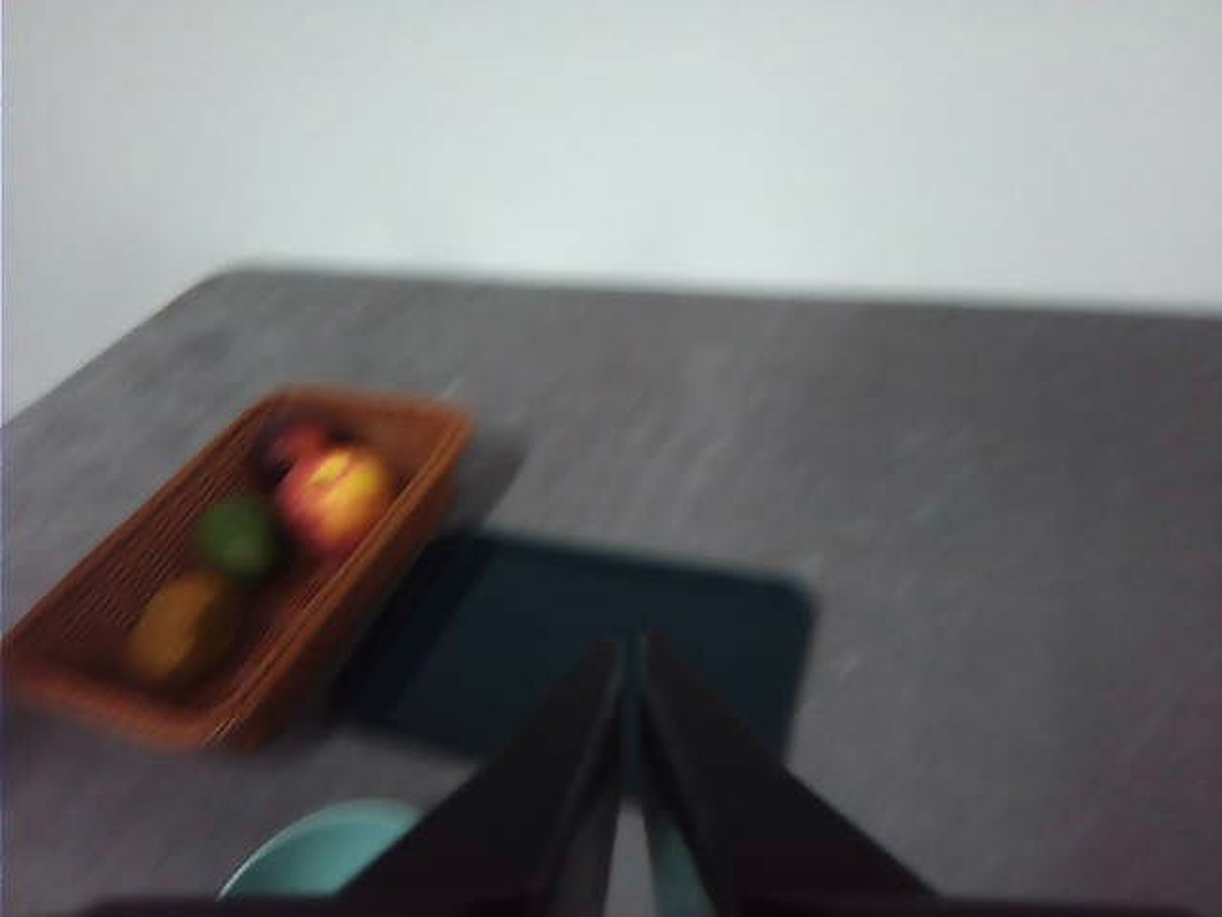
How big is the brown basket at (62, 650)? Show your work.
Actual size ≈ 28.1 cm
Opposite edges: (99, 723), (423, 399)
Size in pixels = √((423 - 99)² + (723 - 399)²) = 458 px
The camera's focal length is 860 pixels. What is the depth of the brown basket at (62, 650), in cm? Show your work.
Distance from the camera = focal length · actual size / size in pixels = 860 · 28.1 / 458 = 52.8 cm
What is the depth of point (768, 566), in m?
0.548
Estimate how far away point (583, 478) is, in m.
0.637
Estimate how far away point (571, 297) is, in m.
0.847
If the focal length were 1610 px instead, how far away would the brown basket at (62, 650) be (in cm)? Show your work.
Distance from the camera = focal length · actual size / size in pixels = 1610 · 28.1 / 458 = 98.8 cm
